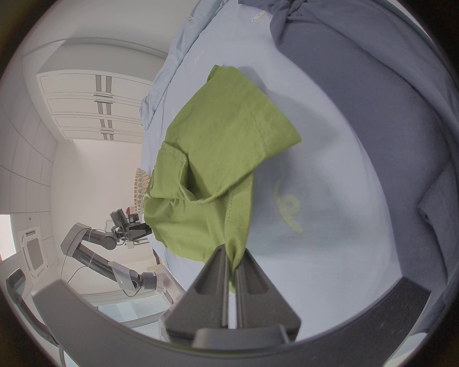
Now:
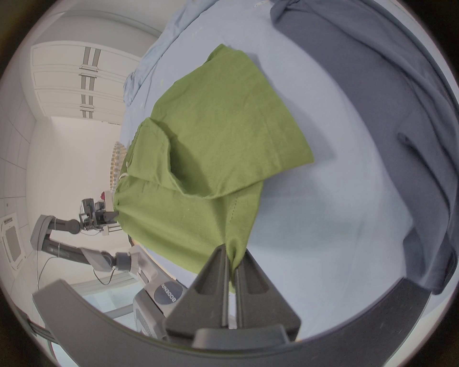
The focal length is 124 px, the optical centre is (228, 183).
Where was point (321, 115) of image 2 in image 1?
[340, 184]
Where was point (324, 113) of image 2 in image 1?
[343, 182]
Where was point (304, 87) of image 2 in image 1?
[323, 144]
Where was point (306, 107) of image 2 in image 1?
[323, 173]
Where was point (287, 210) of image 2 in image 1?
[296, 274]
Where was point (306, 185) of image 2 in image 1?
[315, 257]
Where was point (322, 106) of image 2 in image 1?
[342, 173]
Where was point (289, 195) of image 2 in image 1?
[299, 263]
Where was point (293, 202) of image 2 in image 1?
[302, 270]
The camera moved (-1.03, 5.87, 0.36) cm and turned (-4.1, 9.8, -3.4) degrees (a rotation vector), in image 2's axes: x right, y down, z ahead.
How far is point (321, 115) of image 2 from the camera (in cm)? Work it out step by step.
In image 1: (340, 184)
Lens distortion: too large to triangulate
Depth ≈ 8.4 cm
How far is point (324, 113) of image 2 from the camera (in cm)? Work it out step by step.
In image 1: (343, 182)
Lens distortion: too large to triangulate
Depth ≈ 8.2 cm
